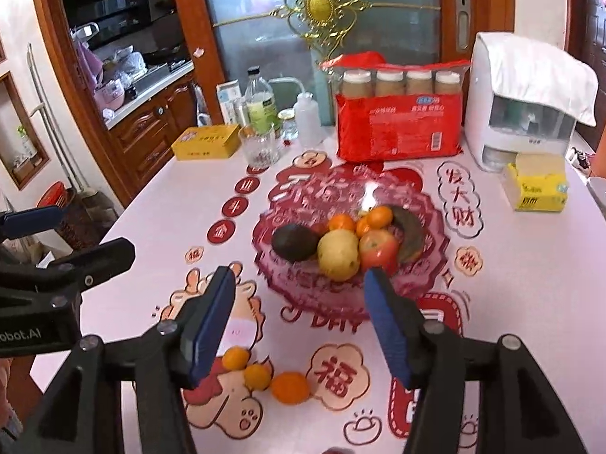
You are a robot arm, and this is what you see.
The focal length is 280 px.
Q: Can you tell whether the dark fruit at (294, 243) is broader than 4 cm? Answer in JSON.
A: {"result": true}
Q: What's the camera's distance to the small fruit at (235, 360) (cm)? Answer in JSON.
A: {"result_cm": 30.6}
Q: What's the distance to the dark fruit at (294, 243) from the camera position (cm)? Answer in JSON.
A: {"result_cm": 37.4}
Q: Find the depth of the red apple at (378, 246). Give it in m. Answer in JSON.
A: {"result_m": 0.365}
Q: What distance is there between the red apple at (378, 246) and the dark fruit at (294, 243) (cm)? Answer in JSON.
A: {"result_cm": 11.5}
